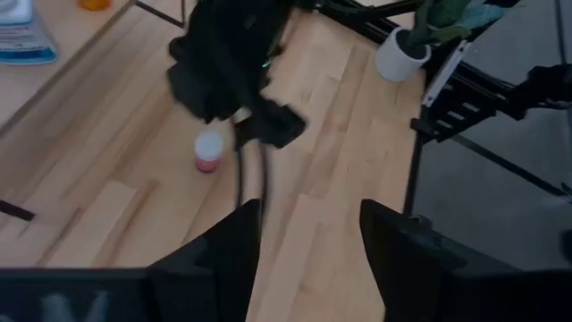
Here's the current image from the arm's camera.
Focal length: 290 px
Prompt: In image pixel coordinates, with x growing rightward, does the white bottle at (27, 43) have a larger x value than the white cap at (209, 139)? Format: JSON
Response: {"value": "no"}

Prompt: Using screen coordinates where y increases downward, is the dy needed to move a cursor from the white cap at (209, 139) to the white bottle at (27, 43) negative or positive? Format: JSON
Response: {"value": "negative"}

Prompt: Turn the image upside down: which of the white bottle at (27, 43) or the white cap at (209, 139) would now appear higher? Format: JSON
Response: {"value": "the white cap"}

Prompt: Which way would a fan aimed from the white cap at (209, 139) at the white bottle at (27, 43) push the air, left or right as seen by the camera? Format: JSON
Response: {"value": "left"}

